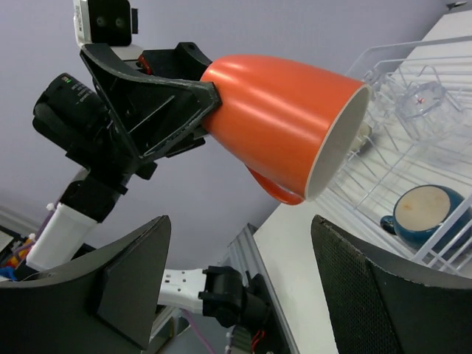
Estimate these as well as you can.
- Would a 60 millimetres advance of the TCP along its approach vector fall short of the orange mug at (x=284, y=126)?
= no
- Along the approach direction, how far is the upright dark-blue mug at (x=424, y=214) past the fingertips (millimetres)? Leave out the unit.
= 100
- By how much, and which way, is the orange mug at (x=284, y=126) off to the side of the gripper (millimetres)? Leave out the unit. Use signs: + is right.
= 25
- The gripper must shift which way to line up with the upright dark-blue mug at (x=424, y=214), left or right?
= right
